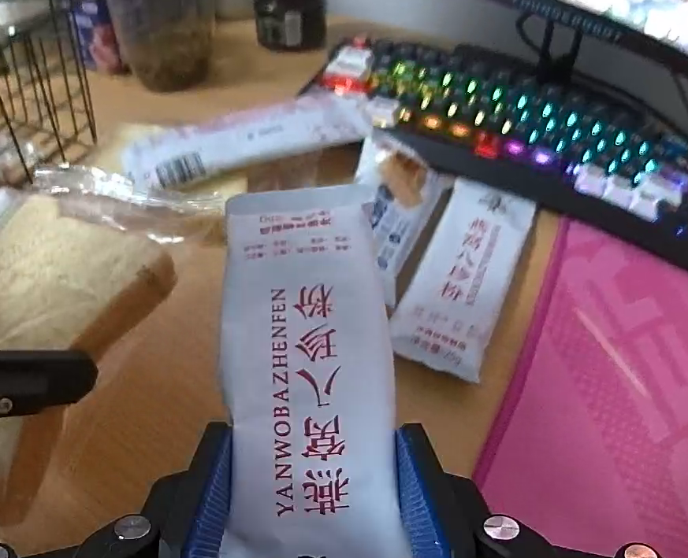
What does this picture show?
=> It shows a gripper holding a white packet over a cluttered desk with bread, other packets, a lit-up keyboard and a pink mat.
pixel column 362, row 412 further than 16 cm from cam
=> no
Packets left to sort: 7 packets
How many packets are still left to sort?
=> There are 7 packets left to sort.
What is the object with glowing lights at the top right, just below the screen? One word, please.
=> Keyboard
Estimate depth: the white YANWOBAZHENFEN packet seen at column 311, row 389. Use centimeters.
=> 12.2 cm
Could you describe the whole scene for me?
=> A gripper with blue pads holds a white packet with red writing above a wooden desk. More packets lie behind it, with sliced bread in clear plastic on the left and a pink mat on the right. A keyboard with colourful lights sits at the back, below the edge of a monitor.
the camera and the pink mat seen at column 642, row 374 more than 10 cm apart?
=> yes
